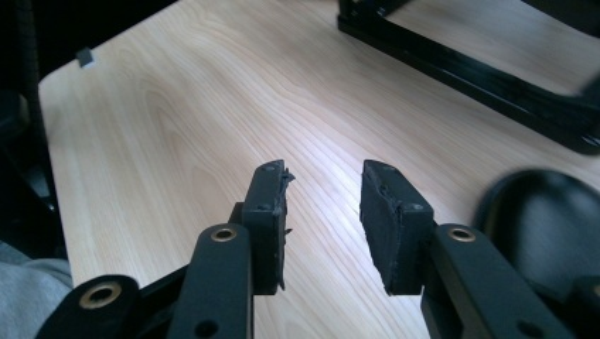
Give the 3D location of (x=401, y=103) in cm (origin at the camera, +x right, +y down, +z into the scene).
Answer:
(8.9, -5.7, 26.8)

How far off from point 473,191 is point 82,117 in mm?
416

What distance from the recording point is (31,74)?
12.32 inches

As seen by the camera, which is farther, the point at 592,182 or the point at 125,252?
the point at 125,252

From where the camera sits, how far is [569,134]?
20.9 cm

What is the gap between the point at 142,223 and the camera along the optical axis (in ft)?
0.852

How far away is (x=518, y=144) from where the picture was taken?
0.732ft

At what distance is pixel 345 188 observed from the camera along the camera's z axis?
235 mm

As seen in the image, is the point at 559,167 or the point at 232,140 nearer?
the point at 559,167

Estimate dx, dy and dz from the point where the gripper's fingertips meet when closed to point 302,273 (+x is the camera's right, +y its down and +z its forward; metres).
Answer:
(-0.007, 0.064, 0.095)

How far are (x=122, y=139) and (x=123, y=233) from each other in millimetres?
118

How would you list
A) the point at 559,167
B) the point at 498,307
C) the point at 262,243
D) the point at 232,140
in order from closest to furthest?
the point at 498,307
the point at 262,243
the point at 559,167
the point at 232,140

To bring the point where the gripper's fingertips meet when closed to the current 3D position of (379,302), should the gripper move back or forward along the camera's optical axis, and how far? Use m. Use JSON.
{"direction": "forward", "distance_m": 0.075}

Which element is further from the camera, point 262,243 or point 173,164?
point 173,164

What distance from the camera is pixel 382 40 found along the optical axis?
30.5 cm

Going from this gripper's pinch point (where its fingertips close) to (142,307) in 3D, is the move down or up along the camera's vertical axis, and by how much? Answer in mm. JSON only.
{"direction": "down", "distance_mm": 20}

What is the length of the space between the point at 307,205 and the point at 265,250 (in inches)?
6.35

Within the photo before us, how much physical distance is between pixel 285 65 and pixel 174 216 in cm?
19.2

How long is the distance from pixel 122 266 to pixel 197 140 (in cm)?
12.6

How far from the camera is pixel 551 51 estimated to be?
264 mm

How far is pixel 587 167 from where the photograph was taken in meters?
0.204

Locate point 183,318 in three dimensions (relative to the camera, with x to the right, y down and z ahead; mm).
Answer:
(-18, 23, 48)

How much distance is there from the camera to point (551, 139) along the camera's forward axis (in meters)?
0.220

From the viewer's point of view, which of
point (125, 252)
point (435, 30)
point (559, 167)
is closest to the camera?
point (559, 167)

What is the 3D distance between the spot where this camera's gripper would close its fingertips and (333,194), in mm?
124

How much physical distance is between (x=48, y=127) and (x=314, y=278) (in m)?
0.375

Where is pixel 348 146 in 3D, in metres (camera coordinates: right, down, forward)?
(0.041, -0.019, 0.256)
